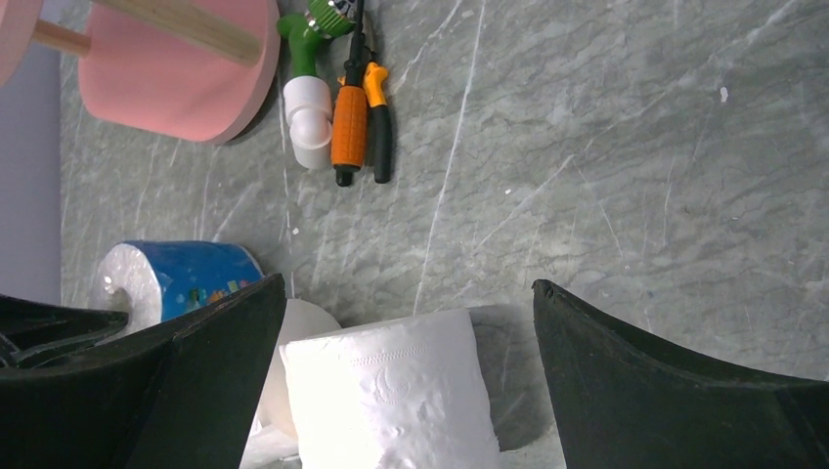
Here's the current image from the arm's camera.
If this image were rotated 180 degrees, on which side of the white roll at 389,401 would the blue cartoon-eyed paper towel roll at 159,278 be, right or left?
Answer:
Right
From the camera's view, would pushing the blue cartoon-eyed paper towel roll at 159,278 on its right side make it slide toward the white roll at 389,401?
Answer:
No
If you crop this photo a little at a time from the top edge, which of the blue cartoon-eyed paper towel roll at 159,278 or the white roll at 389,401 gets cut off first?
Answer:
The blue cartoon-eyed paper towel roll
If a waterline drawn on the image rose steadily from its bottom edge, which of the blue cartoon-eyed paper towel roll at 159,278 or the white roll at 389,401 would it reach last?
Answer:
The blue cartoon-eyed paper towel roll
